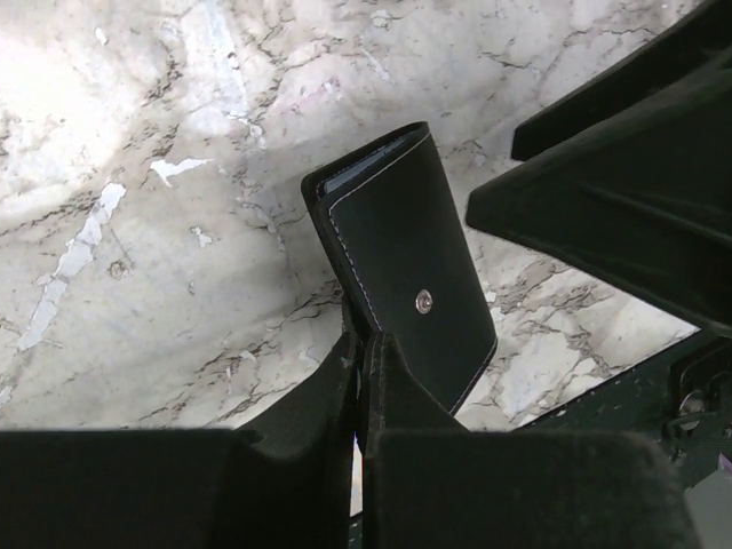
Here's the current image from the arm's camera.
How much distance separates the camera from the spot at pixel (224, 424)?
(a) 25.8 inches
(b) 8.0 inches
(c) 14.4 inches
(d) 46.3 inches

(b) 8.0 inches

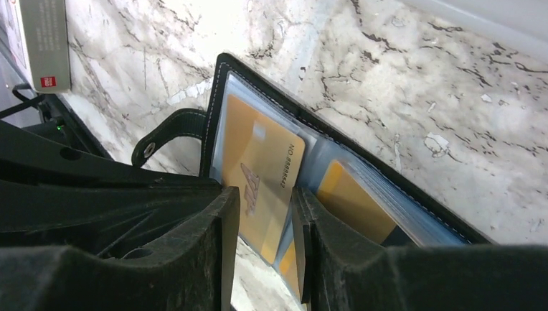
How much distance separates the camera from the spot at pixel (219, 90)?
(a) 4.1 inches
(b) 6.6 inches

(b) 6.6 inches

